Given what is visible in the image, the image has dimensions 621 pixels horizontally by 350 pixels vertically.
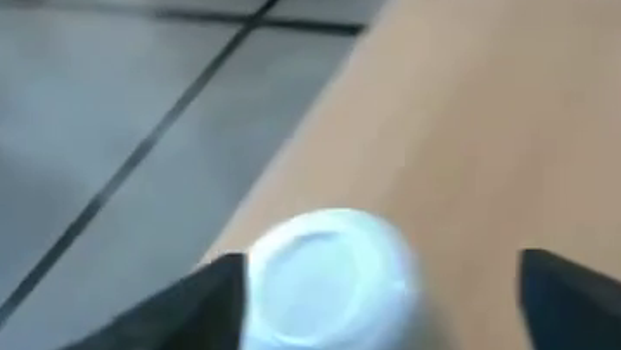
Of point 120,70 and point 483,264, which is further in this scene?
point 120,70

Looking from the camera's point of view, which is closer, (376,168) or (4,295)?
(376,168)

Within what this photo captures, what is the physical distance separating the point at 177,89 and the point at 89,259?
817 mm

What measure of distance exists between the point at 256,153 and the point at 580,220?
1.731m

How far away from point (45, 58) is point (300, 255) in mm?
3208

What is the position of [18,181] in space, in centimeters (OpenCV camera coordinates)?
(-118.2, 2.5, 228.9)

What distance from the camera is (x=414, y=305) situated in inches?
5.16

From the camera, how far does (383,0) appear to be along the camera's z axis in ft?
7.519

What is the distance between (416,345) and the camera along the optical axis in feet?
0.440

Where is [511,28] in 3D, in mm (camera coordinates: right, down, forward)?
(116, -85, 321)

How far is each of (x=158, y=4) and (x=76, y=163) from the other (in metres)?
1.111

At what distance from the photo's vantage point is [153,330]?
2.84 inches

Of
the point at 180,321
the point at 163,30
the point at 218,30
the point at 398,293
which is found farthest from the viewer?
the point at 163,30

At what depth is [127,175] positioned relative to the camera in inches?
82.14

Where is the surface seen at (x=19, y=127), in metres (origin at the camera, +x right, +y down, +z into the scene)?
(-1.324, -0.217, 2.580)

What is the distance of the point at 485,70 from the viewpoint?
0.307 metres

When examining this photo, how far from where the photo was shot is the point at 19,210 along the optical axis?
2.146 m

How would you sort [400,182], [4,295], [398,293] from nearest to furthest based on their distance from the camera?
[398,293] < [400,182] < [4,295]

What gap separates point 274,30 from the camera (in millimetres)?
2416

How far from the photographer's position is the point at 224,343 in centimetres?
9.1

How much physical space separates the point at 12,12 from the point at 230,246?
3834 millimetres

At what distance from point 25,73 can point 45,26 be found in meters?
0.432

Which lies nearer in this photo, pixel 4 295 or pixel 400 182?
pixel 400 182
